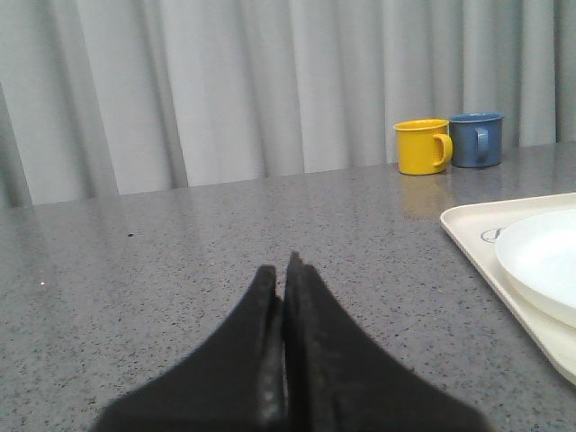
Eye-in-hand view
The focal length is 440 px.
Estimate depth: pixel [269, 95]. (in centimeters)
69.5 cm
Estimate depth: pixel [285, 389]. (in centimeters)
9.6 cm
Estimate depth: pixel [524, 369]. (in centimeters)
23.6 cm
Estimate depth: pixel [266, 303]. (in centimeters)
9.6 cm
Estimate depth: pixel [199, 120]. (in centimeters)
69.3 cm
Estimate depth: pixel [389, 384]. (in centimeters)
6.5 cm
